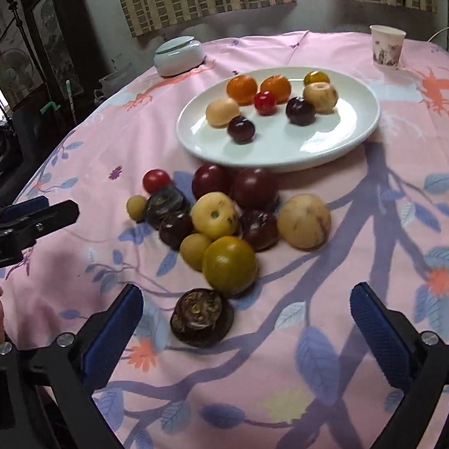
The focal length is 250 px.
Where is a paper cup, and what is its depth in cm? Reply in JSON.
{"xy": [386, 47], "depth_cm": 34.2}
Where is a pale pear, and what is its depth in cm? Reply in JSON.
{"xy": [221, 112], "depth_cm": 30.5}
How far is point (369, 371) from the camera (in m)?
0.123
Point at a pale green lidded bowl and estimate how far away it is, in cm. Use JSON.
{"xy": [177, 56], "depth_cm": 52.7}
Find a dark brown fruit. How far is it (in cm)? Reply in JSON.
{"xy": [201, 317], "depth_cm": 15.4}
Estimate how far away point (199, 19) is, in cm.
101.7
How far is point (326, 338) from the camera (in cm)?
14.7
